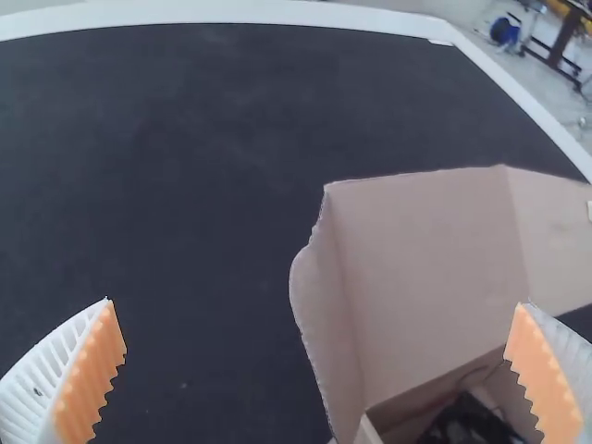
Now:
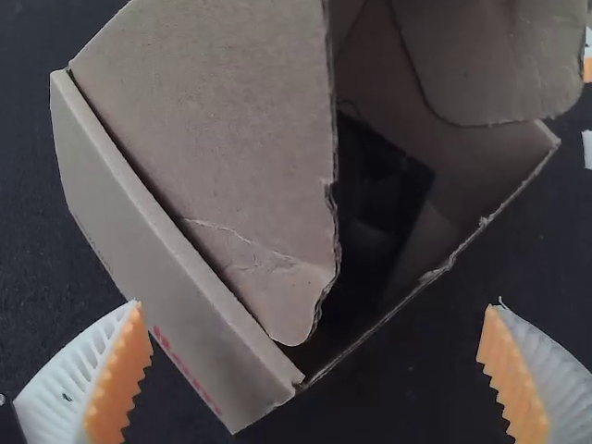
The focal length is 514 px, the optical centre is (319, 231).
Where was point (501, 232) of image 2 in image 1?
out of view
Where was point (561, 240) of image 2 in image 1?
out of view
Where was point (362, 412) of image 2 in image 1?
out of view
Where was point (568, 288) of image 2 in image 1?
out of view
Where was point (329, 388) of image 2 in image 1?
out of view
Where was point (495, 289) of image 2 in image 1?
out of view
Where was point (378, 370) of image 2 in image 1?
out of view
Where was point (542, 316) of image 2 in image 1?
out of view
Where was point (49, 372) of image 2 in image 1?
on the gripper
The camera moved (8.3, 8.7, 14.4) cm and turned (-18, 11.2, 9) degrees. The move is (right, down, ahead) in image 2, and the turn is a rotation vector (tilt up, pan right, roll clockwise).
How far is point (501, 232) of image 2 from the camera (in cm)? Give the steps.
In image 1: out of view, so can't triangulate
Depth ≈ 29.7 cm
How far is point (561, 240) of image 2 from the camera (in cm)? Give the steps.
In image 1: out of view, so can't triangulate
Depth ≈ 31.4 cm
